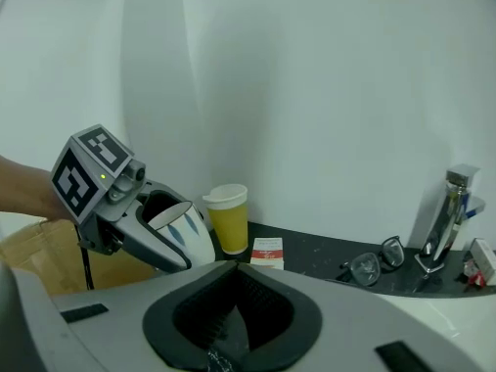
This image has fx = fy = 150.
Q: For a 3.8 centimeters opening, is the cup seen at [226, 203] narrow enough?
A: Nope.
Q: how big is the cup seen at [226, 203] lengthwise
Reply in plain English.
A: The physical length of the cup seen at [226, 203] comes to roughly 14.2 centimeters.
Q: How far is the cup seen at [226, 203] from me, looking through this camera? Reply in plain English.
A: The camera sees the cup seen at [226, 203] at a depth of 24.6 centimeters.
